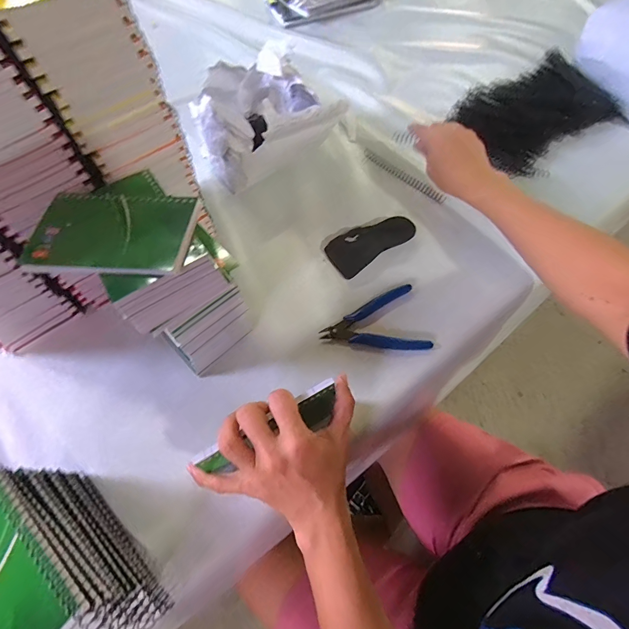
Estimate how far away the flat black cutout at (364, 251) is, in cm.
48.6
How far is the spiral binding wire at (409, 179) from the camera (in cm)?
54.9
